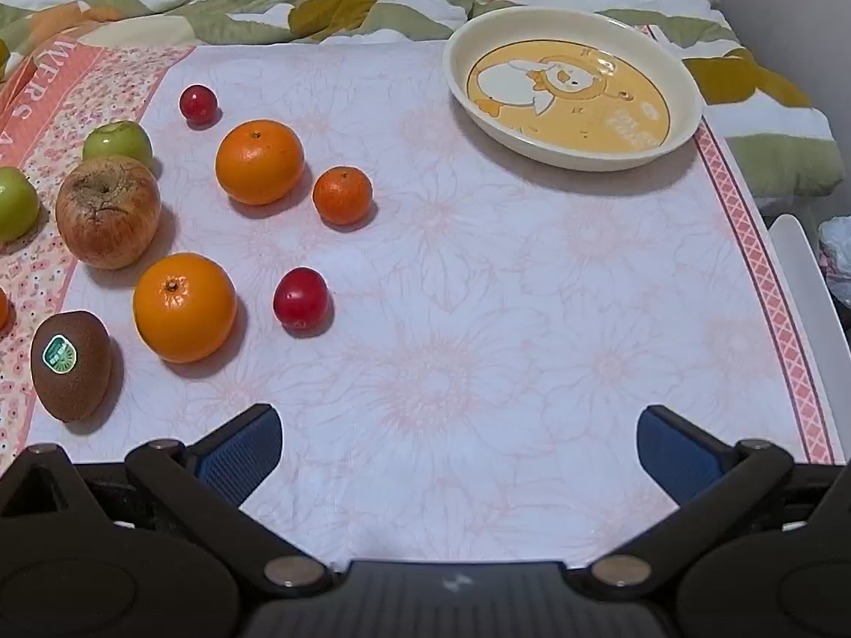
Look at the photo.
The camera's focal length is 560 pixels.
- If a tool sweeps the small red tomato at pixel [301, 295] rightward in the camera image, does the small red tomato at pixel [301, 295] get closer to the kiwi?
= no
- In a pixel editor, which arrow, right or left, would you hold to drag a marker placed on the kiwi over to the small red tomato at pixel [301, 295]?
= right
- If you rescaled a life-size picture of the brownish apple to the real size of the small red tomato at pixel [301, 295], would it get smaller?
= yes
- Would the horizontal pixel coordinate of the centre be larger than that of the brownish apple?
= yes
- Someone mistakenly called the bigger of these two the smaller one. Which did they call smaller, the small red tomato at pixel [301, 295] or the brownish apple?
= the brownish apple
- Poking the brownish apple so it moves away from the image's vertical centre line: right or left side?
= right
